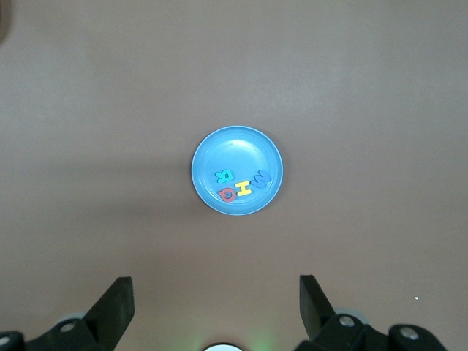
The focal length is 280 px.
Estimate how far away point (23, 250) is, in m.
0.677
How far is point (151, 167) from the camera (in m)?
0.638
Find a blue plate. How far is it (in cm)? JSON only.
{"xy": [235, 150], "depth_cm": 62.2}
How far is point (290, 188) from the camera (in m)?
0.643
